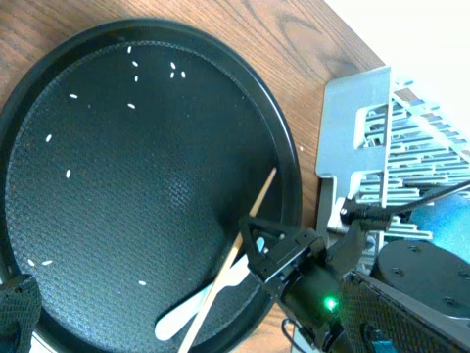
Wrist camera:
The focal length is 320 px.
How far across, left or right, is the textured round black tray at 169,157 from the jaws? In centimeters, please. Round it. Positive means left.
+2
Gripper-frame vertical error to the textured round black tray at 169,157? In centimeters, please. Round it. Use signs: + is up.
-6
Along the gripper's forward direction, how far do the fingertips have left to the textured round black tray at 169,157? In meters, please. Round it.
0.24
